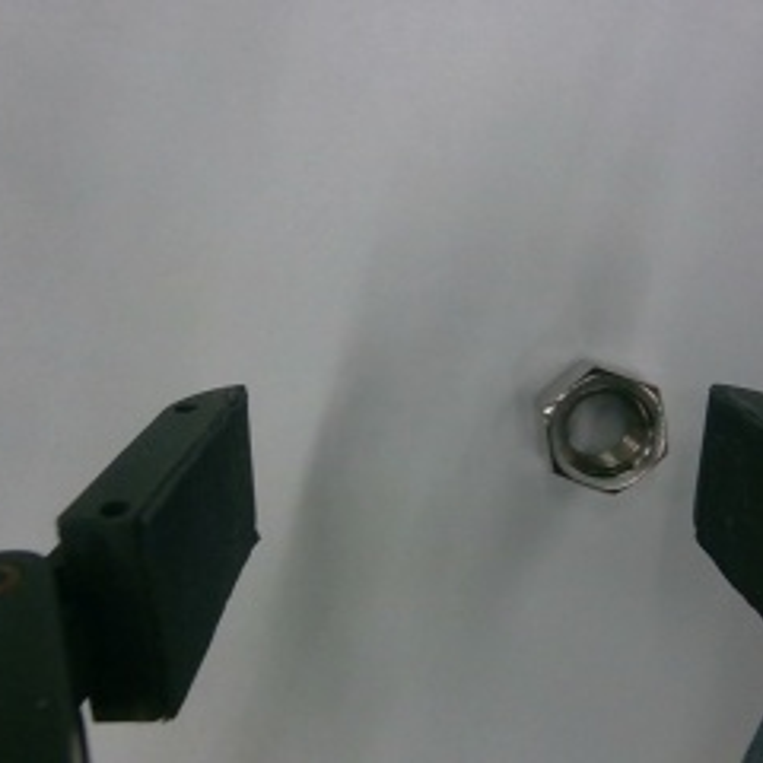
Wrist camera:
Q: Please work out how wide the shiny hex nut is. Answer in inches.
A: My estimate is 0.9 in.
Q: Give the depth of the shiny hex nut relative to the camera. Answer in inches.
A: Looks like 4.9 in.
